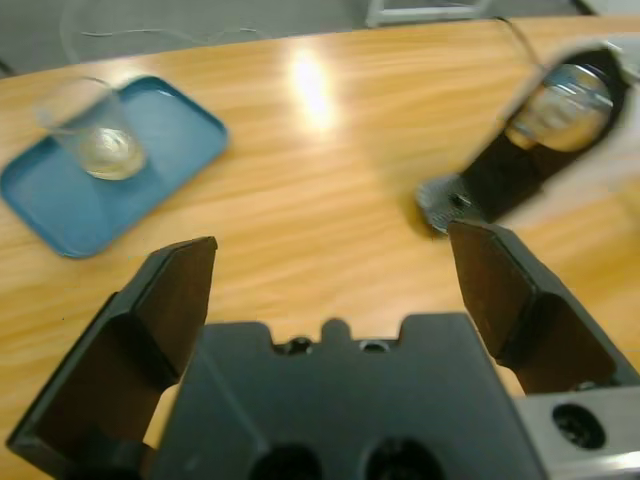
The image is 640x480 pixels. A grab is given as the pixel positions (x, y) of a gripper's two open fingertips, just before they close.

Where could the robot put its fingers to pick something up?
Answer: [[48, 140], [126, 104]]

